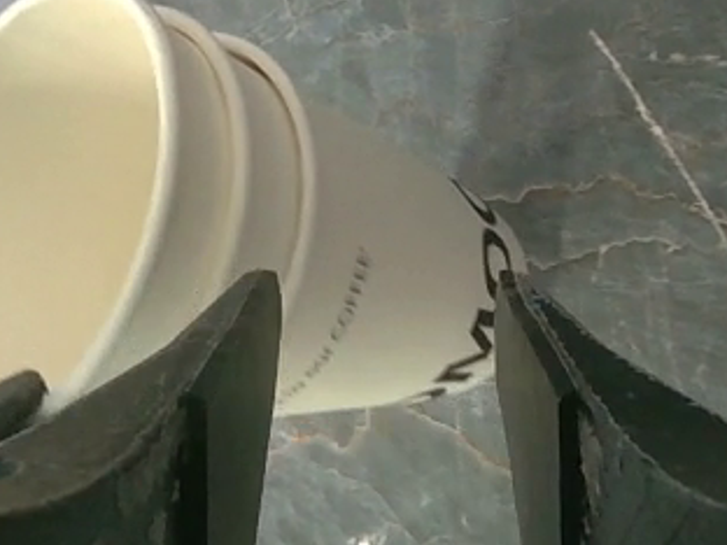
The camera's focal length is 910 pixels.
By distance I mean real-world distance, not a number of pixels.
* **straight-line distance the spot at pixel x=264, y=175 to the spot at pixel x=483, y=50:** 138 millimetres
* **the spot at pixel x=718, y=105 distance to camera:** 222 millimetres
* **farther from camera (the spot at pixel x=495, y=490 vs the spot at pixel x=483, y=50):** the spot at pixel x=495, y=490
* **the spot at pixel x=264, y=175 depth:** 164 millimetres
* **farther one between the spot at pixel x=688, y=380 and the spot at pixel x=360, y=448:** the spot at pixel x=360, y=448
